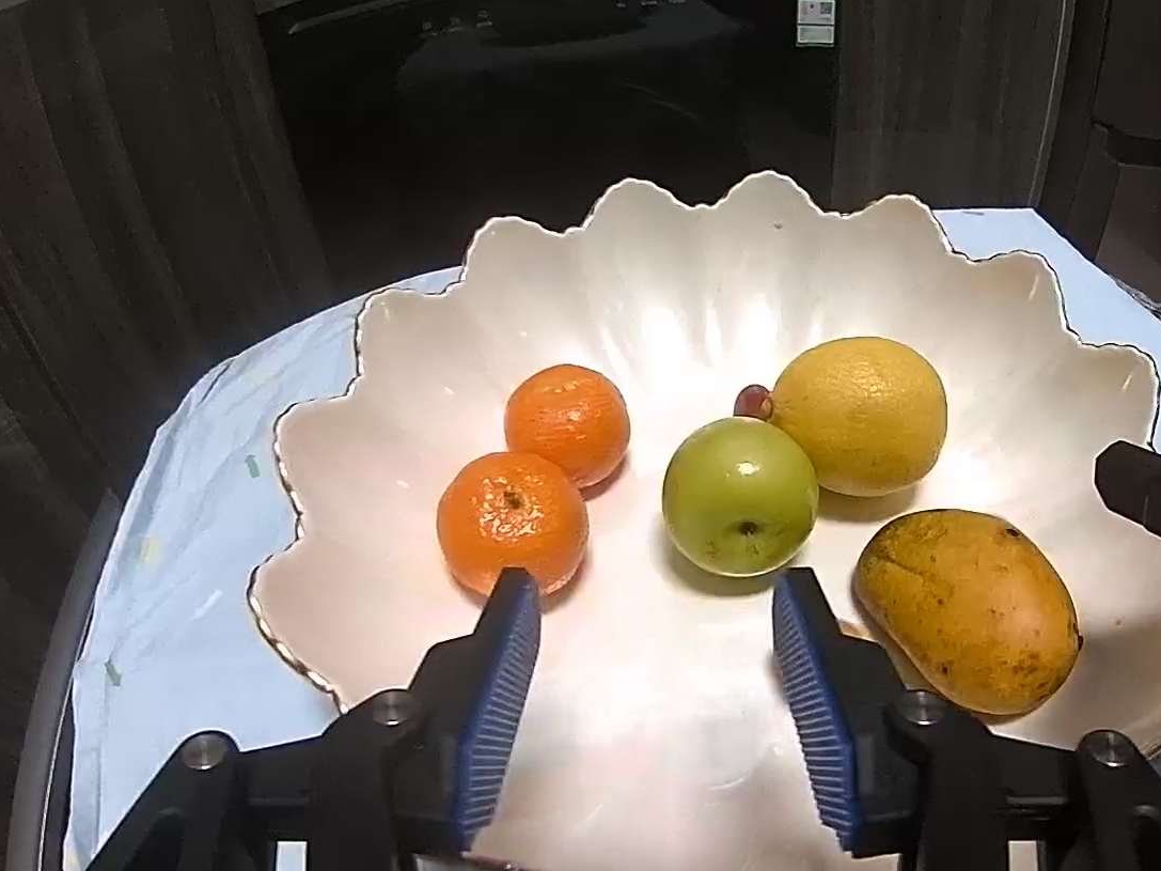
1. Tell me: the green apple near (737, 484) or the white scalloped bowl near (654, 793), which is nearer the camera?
It looks like the white scalloped bowl is nearer.
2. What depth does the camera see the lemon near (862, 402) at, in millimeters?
About 197 millimeters from the camera.
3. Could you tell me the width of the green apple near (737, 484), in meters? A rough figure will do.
Close to 0.05 meters.
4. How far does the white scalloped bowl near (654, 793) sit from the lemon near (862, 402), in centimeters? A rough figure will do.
Just about 13 centimeters.
